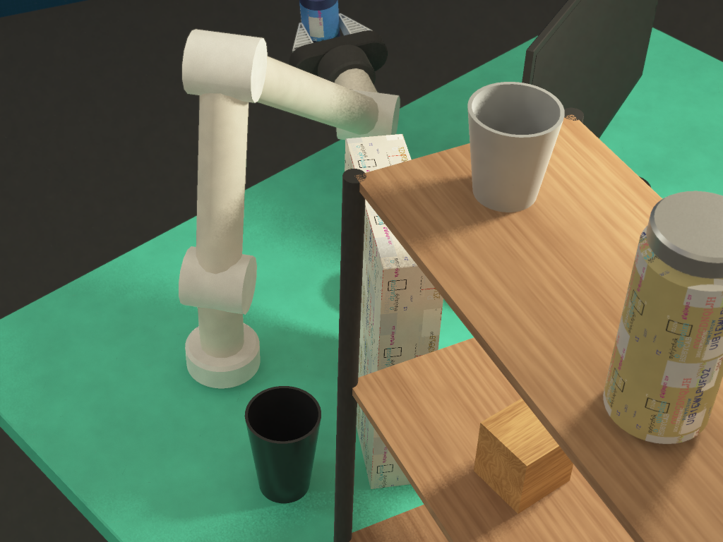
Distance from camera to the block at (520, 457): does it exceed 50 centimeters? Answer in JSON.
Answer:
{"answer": true}
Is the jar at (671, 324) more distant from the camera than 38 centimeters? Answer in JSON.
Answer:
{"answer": true}
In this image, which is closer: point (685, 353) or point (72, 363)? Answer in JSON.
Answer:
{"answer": "point (685, 353)"}
